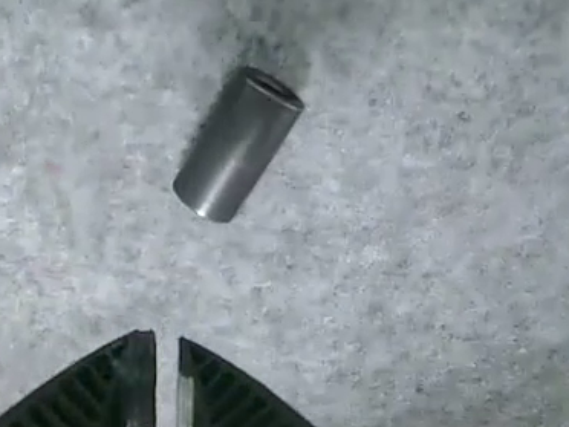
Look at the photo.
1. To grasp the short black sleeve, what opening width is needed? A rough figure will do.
2 cm.
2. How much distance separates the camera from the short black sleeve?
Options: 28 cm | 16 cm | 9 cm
16 cm
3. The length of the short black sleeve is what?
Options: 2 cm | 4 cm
4 cm
